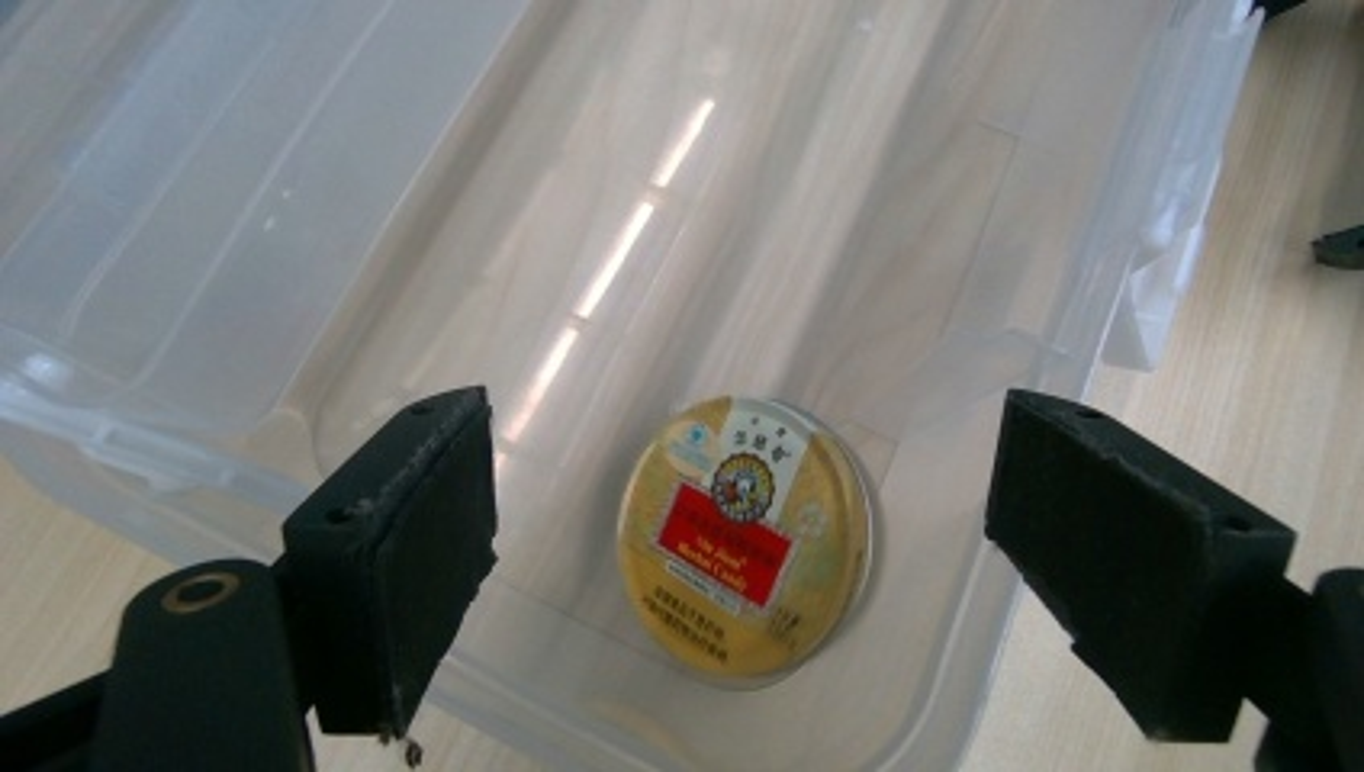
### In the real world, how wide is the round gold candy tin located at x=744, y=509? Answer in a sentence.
The estimated width of the round gold candy tin located at x=744, y=509 is 7.3 cm.

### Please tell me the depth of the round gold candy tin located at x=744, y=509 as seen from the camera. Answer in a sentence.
The distance from the camera to the round gold candy tin located at x=744, y=509 is 19.2 cm.

